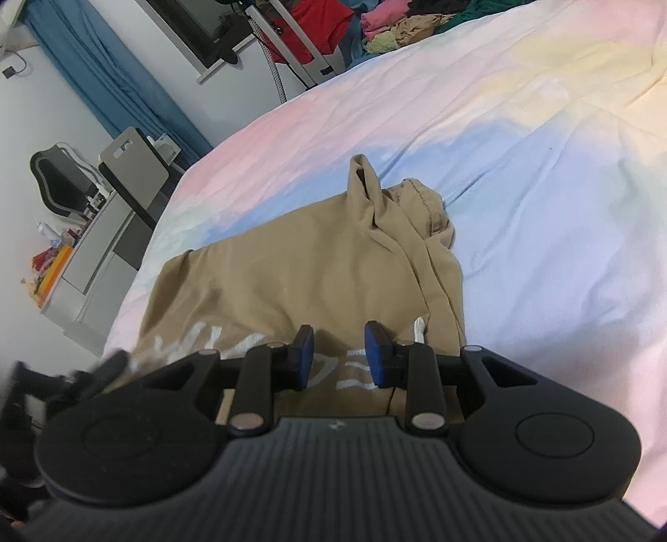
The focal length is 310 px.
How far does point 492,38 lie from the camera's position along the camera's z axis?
1.020ft

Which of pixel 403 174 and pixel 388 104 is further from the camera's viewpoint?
pixel 388 104

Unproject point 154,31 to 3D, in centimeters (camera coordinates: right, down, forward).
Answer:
(-105.2, -130.9, 115.7)

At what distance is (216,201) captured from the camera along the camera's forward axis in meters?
0.455

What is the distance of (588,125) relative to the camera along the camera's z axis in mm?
166

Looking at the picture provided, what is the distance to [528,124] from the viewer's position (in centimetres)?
20.3

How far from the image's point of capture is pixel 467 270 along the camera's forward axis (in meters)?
0.168

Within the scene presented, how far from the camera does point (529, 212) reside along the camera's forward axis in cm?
16.4

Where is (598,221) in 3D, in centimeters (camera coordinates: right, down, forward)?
(15.1, -2.3, 13.3)

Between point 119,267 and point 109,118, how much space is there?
45.02 inches

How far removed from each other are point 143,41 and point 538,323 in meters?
2.087

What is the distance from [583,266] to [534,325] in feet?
0.146

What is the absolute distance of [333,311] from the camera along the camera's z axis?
0.160 meters

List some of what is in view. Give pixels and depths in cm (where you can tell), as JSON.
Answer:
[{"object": "pastel bed sheet", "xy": [542, 175], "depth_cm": 17.2}, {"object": "chair", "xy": [62, 183]}, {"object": "red garment", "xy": [321, 21], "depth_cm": 93.0}]

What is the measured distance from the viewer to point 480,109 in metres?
0.245

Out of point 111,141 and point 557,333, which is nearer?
point 557,333

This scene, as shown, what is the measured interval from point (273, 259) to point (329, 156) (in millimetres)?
185

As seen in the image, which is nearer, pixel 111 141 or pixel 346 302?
pixel 346 302
